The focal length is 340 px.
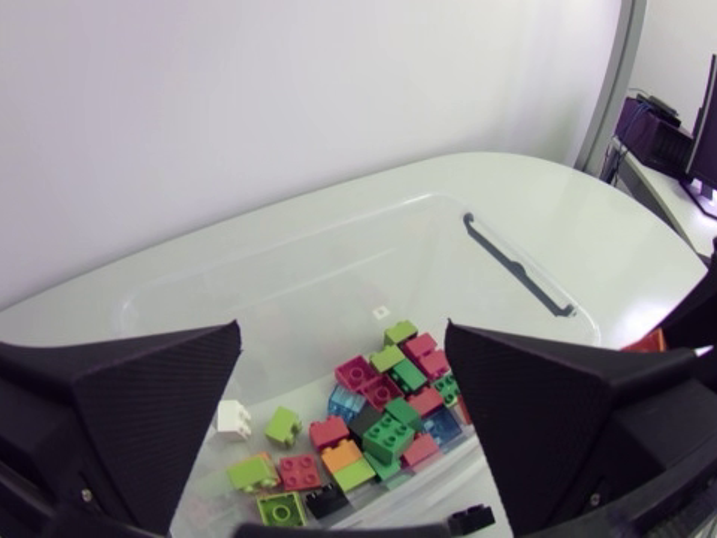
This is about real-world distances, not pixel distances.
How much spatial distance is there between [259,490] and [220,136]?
1.436ft

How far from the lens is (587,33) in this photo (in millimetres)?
766

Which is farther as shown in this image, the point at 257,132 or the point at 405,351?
the point at 257,132

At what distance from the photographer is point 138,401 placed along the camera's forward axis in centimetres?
5.1

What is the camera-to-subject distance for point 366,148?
0.602 m

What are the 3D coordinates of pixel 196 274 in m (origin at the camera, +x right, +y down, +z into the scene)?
(-0.104, 0.005, 0.201)

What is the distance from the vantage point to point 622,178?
41.04 inches

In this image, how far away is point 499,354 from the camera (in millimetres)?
77

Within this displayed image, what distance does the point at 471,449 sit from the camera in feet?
0.516

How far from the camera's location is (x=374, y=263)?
0.282 m

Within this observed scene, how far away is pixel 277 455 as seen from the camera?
28.0 cm

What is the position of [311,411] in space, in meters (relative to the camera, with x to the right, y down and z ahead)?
(-0.046, 0.144, 0.317)

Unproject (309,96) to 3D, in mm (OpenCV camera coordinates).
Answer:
(-73, -263, 466)

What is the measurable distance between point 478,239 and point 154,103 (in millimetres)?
411

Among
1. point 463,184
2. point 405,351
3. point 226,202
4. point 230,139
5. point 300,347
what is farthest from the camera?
point 463,184

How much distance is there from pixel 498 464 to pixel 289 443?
24.8 centimetres

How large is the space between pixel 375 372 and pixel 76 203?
1.480 ft

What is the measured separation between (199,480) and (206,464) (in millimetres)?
36

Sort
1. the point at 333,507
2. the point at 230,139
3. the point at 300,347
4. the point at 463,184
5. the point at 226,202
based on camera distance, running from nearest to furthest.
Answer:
the point at 333,507, the point at 300,347, the point at 230,139, the point at 226,202, the point at 463,184

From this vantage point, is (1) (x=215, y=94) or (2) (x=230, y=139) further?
(2) (x=230, y=139)

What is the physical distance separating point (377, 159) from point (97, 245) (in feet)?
1.723

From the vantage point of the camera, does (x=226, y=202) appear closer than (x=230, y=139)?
No

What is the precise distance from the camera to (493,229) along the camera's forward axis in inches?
10.33
